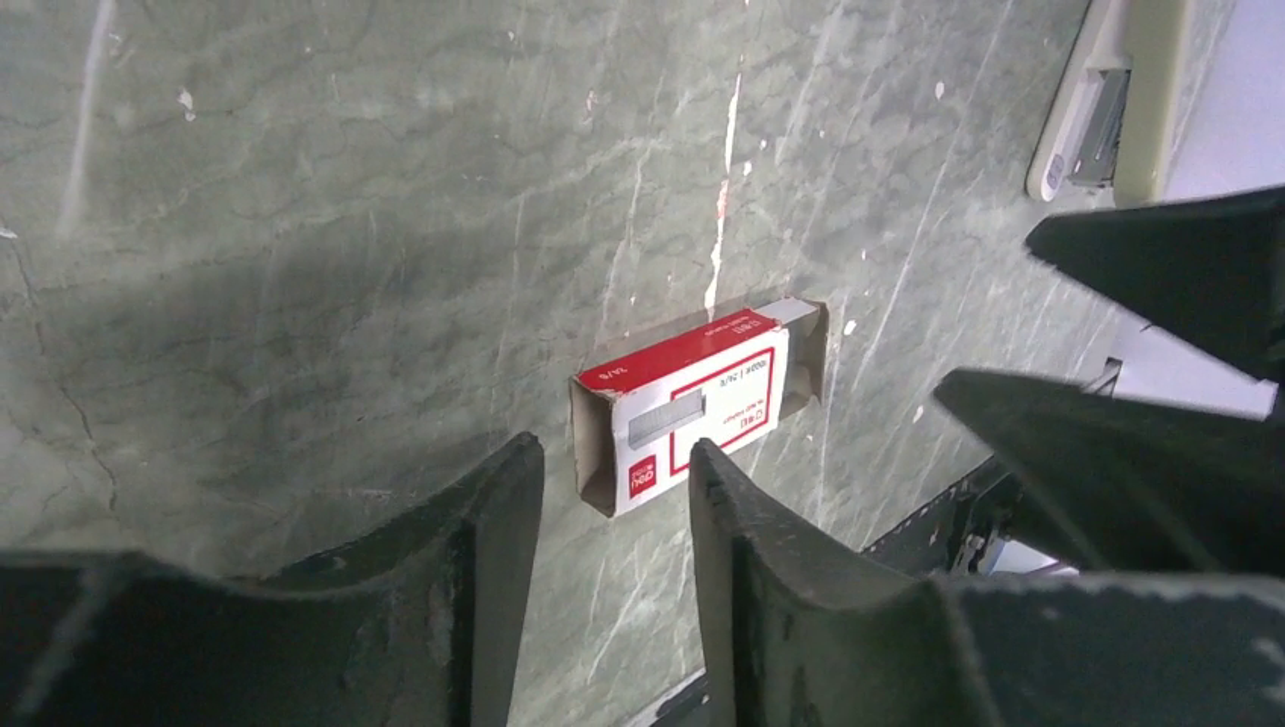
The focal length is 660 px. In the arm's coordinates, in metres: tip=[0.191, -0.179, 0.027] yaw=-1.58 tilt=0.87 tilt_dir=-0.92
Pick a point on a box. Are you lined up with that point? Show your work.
Box: pixel (711, 385)
Spot straight below the gripper: (551, 408)
Error right in the picture: about 0.041 m
Error up in the picture: about -0.001 m
Picture right, in the arm's axes = (cos(yaw), sin(yaw)) = (cos(-1.58), sin(-1.58)) = (-0.009, -1.000)
Picture up, in the arm's axes = (-sin(yaw), cos(yaw)) = (1.000, -0.009)
Move = error right * picture right + error up * picture up = 0.041 * (-0.009, -1.000) + (-0.001) * (1.000, -0.009) = (-0.001, -0.041) m
Target = tip + move = (0.191, -0.179) + (-0.001, -0.041) = (0.190, -0.220) m
Distance to move = sqrt((-0.001)^2 + (-0.041)^2) = 0.041 m
Lined up (within 0.02 m)? 0.041 >= 0.02, so no
